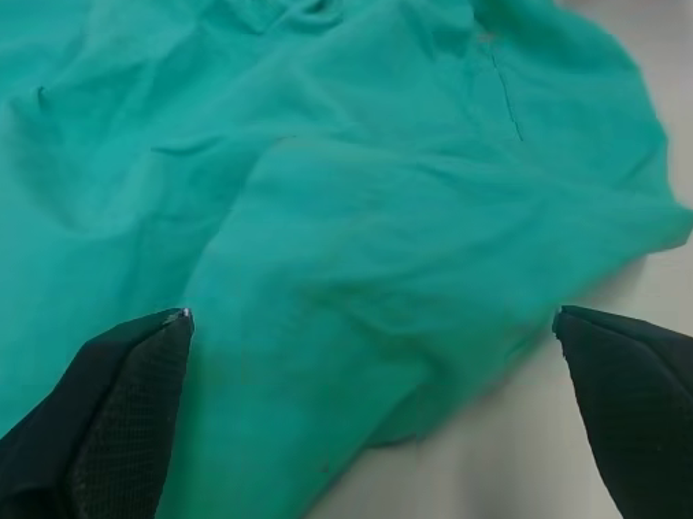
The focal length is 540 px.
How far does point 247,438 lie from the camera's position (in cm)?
10.8

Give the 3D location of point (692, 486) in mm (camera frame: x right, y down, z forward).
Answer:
(43, 28, 67)

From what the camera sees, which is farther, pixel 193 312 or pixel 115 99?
pixel 115 99

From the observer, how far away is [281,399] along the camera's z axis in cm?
10.9

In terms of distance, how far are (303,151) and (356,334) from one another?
0.162 ft

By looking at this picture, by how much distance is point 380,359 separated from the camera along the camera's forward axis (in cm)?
11.8

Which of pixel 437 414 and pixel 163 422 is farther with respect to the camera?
pixel 437 414

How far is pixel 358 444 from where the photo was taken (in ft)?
0.389

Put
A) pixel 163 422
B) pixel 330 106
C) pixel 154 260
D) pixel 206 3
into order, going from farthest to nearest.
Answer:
pixel 206 3, pixel 330 106, pixel 154 260, pixel 163 422

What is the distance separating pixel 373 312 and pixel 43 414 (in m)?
0.068

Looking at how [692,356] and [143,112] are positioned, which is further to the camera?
[143,112]

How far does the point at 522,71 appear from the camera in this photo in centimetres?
22.5

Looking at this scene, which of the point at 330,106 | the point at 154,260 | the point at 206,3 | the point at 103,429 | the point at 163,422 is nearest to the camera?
the point at 103,429

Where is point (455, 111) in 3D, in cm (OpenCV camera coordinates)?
(4.1, -5.6, 20.7)

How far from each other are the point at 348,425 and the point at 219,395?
2.9 centimetres

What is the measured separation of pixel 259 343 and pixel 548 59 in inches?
7.29

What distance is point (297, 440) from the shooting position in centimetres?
11.1

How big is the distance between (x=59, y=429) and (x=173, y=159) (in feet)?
0.363

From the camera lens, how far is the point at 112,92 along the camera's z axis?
8.17 inches

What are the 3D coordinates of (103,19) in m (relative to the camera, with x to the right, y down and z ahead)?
(-0.104, -0.103, 0.230)

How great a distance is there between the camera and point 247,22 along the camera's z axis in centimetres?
24.4

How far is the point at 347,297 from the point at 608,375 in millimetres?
51

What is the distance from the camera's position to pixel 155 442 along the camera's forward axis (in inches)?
3.21
